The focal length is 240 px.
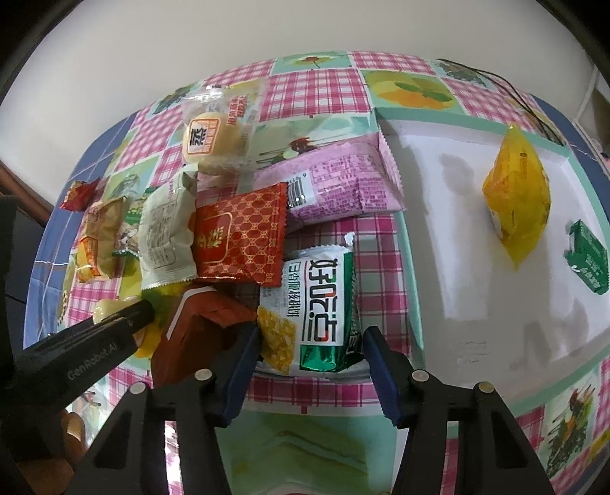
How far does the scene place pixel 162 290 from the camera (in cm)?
15.9

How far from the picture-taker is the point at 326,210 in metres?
0.127

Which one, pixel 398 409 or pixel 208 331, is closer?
pixel 398 409

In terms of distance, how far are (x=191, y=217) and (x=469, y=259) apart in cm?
18.9

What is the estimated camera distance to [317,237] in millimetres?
154

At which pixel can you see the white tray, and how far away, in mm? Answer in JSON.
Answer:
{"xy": [477, 228], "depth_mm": 137}

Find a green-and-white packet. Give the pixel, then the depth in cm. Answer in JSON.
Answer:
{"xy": [324, 304], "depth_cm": 10.5}

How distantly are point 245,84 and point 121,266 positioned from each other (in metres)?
0.282

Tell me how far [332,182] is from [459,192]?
0.110 metres

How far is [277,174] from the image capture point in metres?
0.133

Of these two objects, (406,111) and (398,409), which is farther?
(406,111)

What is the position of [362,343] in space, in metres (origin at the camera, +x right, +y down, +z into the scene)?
(0.026, 0.036, 0.107)

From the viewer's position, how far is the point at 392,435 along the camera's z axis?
0.105 m

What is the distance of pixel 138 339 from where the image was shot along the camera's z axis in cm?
14.1

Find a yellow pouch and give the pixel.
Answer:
(517, 198)

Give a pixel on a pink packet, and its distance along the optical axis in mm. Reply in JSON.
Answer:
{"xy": [339, 178], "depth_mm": 117}

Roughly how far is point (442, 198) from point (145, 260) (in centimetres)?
22.2

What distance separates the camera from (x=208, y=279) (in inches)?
5.13

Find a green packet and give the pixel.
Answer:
(588,255)

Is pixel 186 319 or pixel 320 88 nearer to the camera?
pixel 186 319

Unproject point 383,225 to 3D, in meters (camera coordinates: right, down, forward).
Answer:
(0.050, -0.028, 0.150)

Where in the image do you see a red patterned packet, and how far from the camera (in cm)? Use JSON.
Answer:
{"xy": [240, 236], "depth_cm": 12.7}

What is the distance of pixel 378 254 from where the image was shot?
14.4 cm
